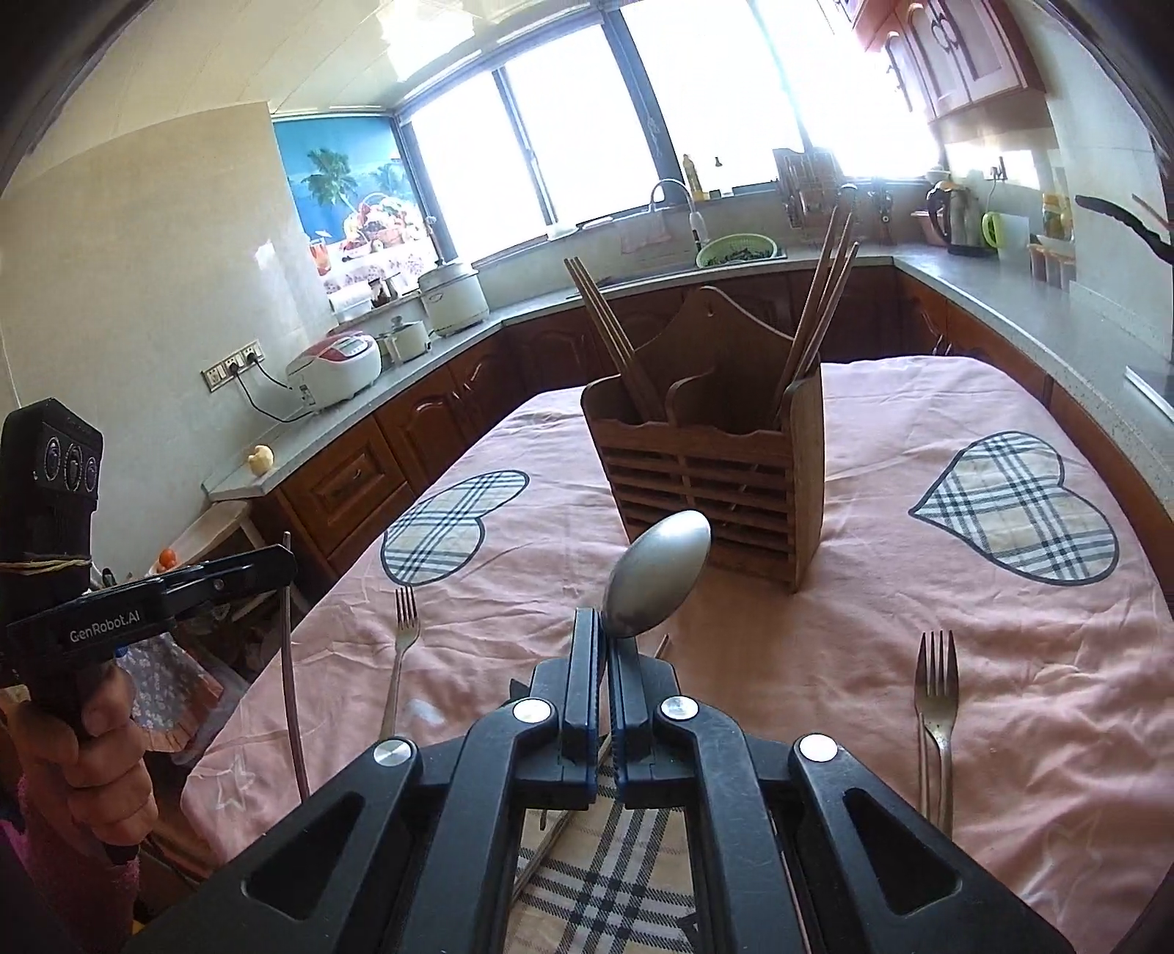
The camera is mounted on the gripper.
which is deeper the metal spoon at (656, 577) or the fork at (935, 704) The fork sits farther back.
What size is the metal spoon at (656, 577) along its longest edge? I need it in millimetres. It's 39 mm long.
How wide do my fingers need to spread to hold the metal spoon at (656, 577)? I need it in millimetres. Around 19 mm across.
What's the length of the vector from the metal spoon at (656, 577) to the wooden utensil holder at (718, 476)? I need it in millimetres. Estimated: 176 mm.
